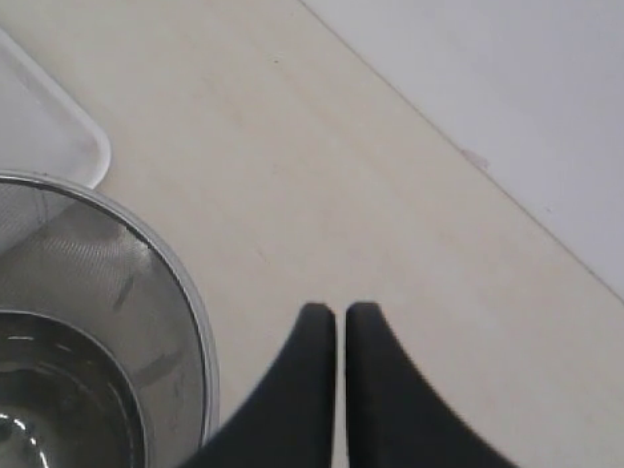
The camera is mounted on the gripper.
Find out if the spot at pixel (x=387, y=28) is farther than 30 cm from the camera Yes.
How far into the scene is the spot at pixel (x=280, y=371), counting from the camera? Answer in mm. About 90 mm.
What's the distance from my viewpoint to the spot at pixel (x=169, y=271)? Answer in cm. About 30.9 cm.
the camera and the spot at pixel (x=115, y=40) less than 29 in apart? Yes.
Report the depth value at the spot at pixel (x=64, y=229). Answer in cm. About 33.1 cm.
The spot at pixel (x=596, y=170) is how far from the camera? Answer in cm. About 36.1 cm.
